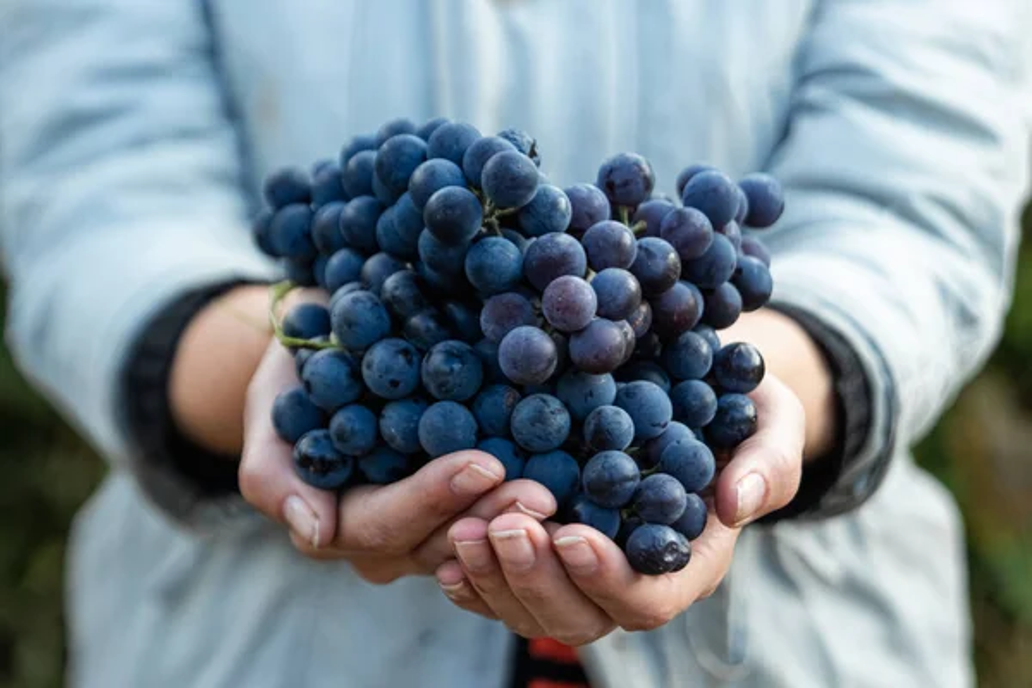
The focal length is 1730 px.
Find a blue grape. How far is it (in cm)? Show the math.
Position in the image: (645, 408)
Opposite edges: (628, 382), (661, 434)
Apparent size = √((661 − 628)² + (434 − 382)²) = 62 px
Real size ≈ 1.9 cm
Distance = focal length × real size / apparent size = 1730 × 1.9 / 62 = 53.0 cm
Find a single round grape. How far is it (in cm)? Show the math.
Position in the image: (451, 370)
Opposite edges: (430, 350), (472, 396)
Apparent size = √((472 − 430)² + (396 − 350)²) = 62 px
Real size ≈ 1.9 cm
Distance = focal length × real size / apparent size = 1730 × 1.9 / 62 = 53.0 cm
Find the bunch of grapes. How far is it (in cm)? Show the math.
Position in the image: (523, 325)
Opposite edges: (255, 238), (755, 382)
Apparent size = √((755 − 255)² + (382 − 238)²) = 520 px
Real size ≈ 16.0 cm
Distance = focal length × real size / apparent size = 1730 × 16.0 / 520 = 53.2 cm
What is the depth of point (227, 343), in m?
0.66
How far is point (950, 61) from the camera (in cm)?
73.4
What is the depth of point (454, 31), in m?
0.70
